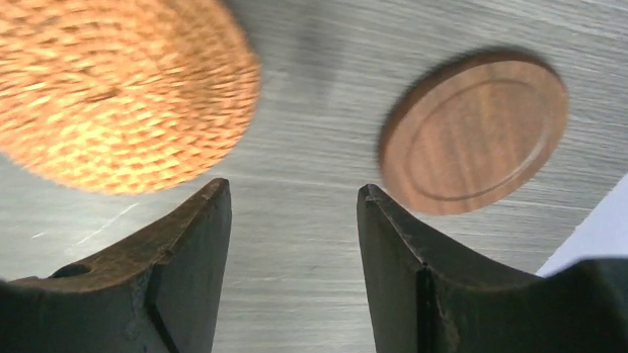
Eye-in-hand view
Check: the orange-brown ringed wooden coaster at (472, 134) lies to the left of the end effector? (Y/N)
N.
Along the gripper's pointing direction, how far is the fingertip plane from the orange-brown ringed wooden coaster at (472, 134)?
4 cm.
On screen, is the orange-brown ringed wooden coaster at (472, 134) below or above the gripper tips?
Above.
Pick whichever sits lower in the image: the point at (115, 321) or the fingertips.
The point at (115, 321).
